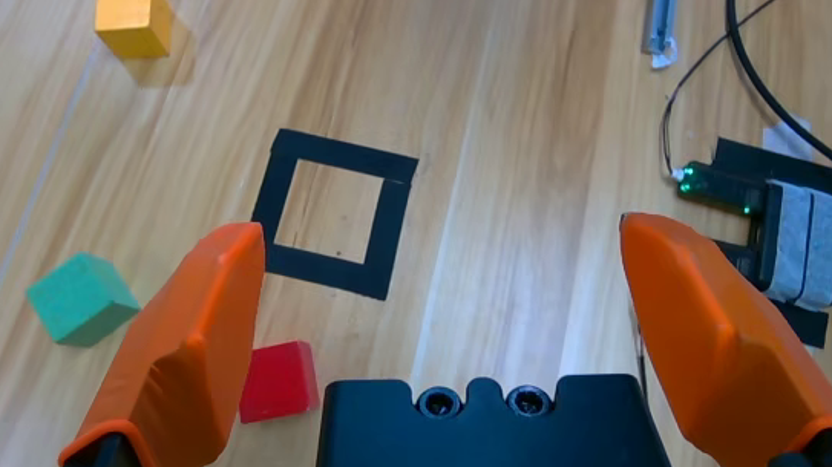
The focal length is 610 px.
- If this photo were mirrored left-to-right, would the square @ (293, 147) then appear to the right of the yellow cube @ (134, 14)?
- no
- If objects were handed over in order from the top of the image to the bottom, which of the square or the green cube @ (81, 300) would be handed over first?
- the square
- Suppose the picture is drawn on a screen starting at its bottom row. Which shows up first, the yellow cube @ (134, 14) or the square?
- the square
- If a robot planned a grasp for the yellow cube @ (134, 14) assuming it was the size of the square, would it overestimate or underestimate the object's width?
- overestimate
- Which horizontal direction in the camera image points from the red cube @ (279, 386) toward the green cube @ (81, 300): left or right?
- left
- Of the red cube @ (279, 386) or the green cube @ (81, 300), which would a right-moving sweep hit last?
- the red cube
